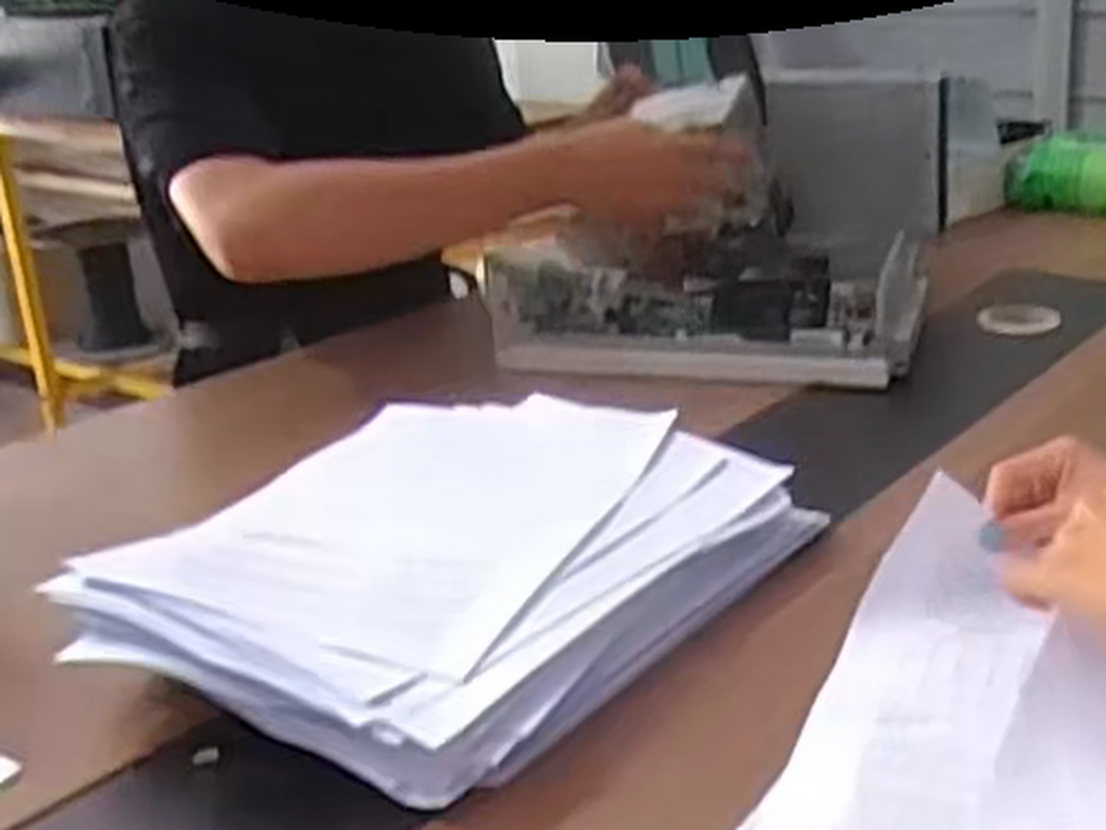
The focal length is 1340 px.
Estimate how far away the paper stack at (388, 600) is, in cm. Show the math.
Edge pixels: (42, 590), (828, 520)
Actual span: about 43.3 cm
Span in the image = sqrt((828 - 42)^2 + (590 - 520)^2) = 789 px
Depth = focal length * actual span / span in the image = 1340 * 43.3 / 789 = 73.5 cm
